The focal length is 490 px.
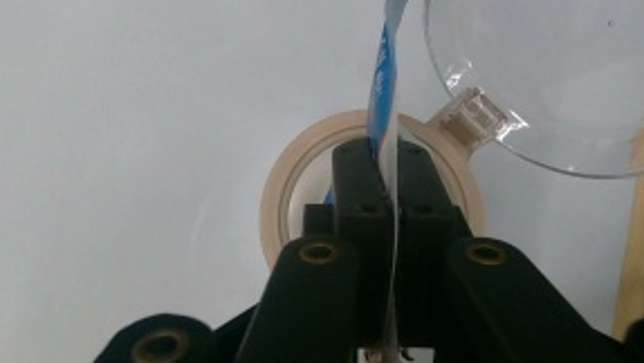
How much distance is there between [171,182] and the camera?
258 millimetres

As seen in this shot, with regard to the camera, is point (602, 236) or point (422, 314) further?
point (602, 236)

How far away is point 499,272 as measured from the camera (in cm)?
7.3

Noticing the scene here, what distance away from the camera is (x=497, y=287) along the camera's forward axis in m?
0.069

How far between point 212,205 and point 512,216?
0.543 feet

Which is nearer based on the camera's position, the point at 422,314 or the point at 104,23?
the point at 422,314

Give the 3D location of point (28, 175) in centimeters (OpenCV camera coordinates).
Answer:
(-14.9, -0.3, 25.3)

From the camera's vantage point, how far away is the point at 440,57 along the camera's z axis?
0.146m

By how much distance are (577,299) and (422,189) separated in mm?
219

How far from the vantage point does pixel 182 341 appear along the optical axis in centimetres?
6.3

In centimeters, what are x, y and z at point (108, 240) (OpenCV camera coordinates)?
(-10.8, 3.0, 25.1)

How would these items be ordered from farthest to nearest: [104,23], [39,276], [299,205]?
1. [104,23]
2. [39,276]
3. [299,205]

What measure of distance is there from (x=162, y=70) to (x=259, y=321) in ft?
0.754

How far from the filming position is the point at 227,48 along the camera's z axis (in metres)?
0.271

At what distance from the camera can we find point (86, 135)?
10.15 inches

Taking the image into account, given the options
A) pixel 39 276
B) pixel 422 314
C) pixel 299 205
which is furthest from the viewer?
pixel 39 276

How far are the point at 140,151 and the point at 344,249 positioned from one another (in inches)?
8.07

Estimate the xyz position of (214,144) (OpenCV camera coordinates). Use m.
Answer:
(-0.057, -0.020, 0.262)

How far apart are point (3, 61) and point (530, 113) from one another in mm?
259

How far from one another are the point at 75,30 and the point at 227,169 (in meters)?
0.110

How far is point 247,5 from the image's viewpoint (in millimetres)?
275

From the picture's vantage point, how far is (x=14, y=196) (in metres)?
0.251

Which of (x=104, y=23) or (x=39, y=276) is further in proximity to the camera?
(x=104, y=23)
